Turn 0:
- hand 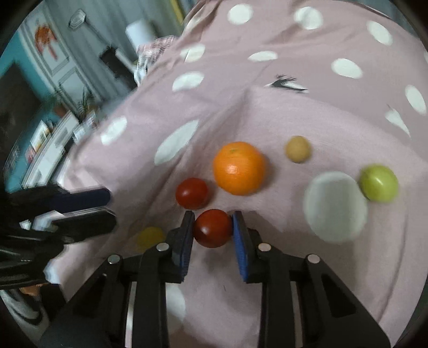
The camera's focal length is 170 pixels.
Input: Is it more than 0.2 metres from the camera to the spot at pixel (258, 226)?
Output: no
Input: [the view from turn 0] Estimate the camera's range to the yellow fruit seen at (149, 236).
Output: Roughly 0.13 metres from the viewpoint.
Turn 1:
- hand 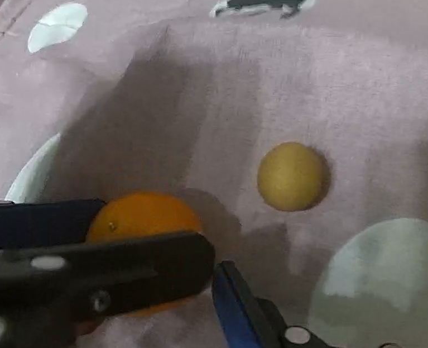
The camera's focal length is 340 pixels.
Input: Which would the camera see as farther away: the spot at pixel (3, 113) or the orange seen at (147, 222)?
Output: The spot at pixel (3, 113), it's more distant.
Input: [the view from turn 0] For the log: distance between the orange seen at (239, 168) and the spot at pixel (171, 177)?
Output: Roughly 0.07 metres.
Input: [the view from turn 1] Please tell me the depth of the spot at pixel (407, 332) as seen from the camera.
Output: Depth: 0.10 metres.
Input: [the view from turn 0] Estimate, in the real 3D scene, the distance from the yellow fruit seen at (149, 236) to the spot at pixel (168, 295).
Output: ~0.06 metres
